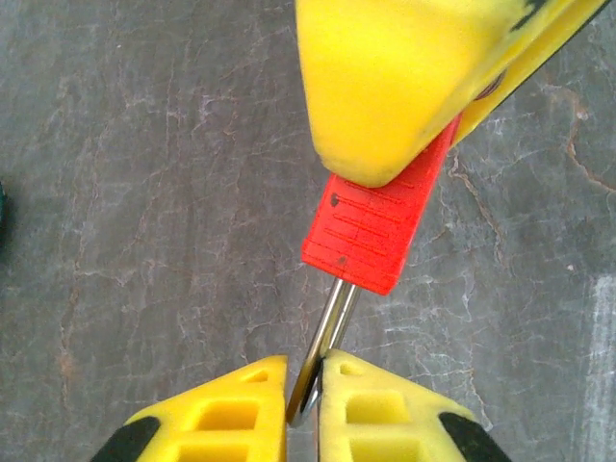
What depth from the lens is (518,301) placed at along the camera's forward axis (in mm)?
199

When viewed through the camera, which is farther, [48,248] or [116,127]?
[116,127]

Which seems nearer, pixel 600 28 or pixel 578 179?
pixel 578 179

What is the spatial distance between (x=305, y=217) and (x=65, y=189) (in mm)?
201

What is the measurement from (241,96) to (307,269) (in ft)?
0.493

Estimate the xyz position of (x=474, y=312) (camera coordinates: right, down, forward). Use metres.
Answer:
(0.092, 0.043, 0.202)

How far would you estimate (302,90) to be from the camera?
0.280m

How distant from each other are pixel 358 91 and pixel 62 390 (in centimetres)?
27.2

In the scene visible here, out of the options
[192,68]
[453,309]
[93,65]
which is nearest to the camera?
[453,309]

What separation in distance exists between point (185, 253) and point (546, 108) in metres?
0.248

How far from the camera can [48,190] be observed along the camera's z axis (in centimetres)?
30.4

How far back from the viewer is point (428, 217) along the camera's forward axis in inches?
8.88

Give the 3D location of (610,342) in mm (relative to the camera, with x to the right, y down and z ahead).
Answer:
(150, 54, 183)

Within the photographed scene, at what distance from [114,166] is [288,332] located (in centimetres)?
19.3

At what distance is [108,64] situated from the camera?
13.49 inches

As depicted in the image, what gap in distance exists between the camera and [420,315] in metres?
0.207

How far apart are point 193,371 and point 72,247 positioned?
0.138 meters

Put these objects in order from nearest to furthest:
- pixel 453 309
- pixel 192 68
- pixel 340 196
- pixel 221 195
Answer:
pixel 340 196 → pixel 453 309 → pixel 221 195 → pixel 192 68

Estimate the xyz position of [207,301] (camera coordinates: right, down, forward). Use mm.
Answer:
(-60, 44, 239)

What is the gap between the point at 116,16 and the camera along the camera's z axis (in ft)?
1.197

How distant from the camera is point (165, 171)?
28.3 cm

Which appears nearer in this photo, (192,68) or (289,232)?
(289,232)

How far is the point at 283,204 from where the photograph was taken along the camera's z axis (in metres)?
0.251
